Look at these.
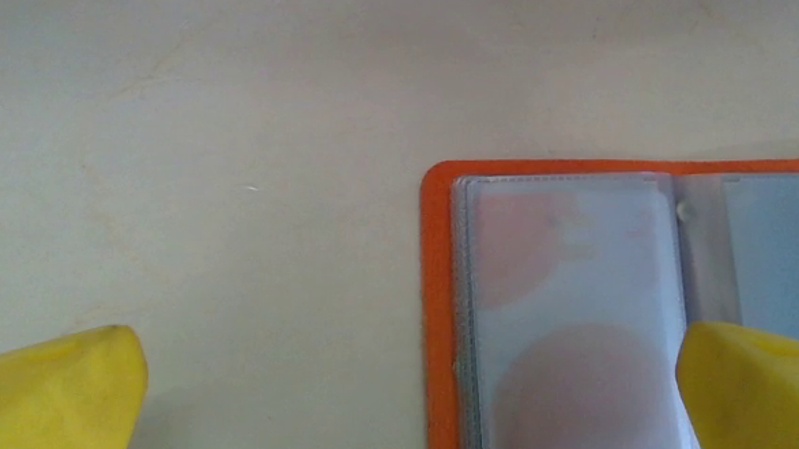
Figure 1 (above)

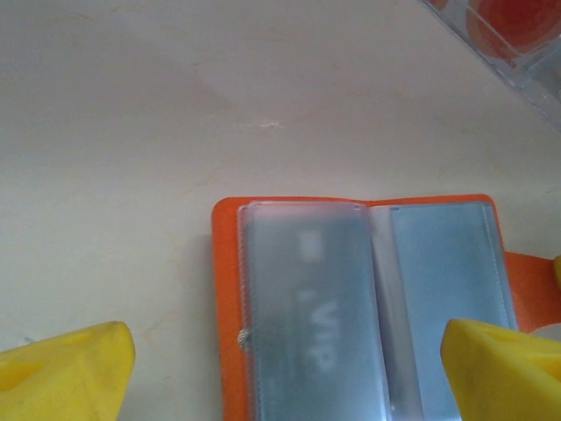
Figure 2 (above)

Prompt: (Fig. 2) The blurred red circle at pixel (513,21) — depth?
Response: 0.193 m.

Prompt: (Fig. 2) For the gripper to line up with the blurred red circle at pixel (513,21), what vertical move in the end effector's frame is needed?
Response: 0.084 m up.

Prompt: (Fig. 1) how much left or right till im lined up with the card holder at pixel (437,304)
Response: 0.007 m right.

